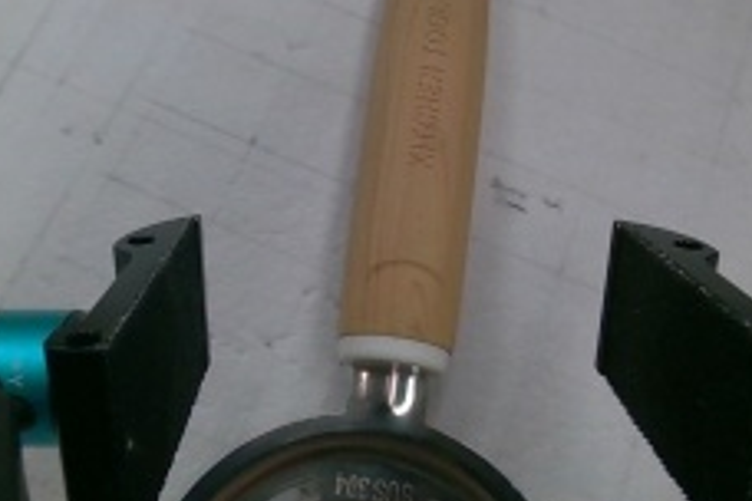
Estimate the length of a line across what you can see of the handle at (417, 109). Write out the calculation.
True span ≈ 2.2 cm
Edge pixels: (370, 104), (478, 116)
Span in the image = √((478 - 370)² + (116 - 104)²) = 109 px
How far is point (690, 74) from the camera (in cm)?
16.6
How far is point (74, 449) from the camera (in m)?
0.068
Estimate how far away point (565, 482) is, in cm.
13.6
